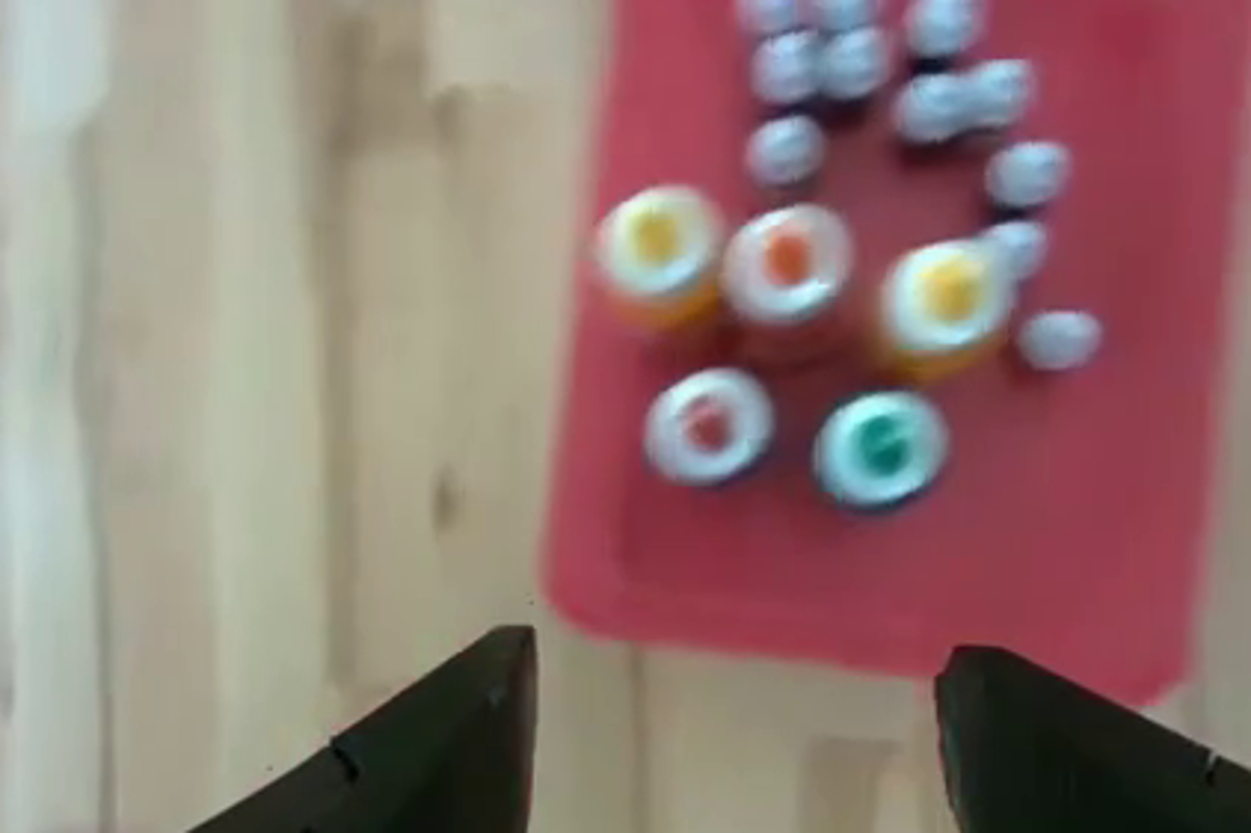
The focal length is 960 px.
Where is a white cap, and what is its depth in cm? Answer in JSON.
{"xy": [787, 140], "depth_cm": 33.8}
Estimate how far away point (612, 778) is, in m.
0.369
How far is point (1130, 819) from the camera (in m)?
0.068
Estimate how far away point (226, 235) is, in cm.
40.6
